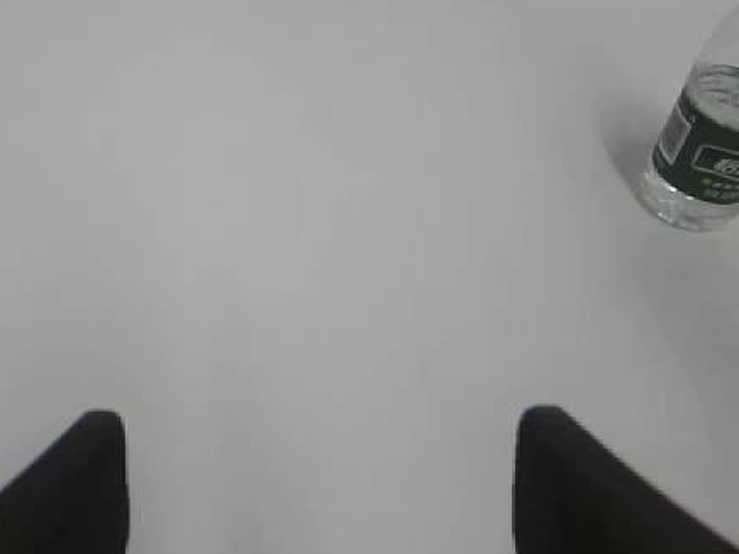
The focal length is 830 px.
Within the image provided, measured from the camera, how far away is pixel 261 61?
1.877ft

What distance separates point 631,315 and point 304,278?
0.566 feet

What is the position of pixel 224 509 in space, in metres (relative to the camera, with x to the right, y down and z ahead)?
(-0.063, 0.100, 0.363)

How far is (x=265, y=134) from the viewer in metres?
0.523

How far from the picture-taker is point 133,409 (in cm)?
38.9

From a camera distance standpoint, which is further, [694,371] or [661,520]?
[694,371]

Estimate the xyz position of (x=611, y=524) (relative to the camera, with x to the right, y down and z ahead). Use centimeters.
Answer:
(2.5, 2.5, 9.1)

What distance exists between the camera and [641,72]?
1.958ft

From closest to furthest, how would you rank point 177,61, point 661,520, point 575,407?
point 661,520 → point 575,407 → point 177,61

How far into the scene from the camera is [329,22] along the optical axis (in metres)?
0.609

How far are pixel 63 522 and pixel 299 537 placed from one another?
0.917 ft

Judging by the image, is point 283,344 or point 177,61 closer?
point 283,344

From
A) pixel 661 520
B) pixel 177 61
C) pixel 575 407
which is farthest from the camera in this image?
pixel 177 61

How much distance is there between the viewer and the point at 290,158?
0.510 metres

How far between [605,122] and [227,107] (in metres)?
0.248

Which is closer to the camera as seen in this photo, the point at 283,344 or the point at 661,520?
the point at 661,520

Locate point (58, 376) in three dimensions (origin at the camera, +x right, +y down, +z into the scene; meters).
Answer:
(-0.150, 0.048, 0.397)

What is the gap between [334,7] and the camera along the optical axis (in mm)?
623

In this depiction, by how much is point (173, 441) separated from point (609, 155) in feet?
1.061

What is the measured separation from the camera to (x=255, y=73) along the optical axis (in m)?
0.562

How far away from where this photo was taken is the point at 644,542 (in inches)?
3.42

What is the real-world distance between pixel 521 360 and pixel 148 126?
0.891 feet

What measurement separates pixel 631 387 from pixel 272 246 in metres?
0.198
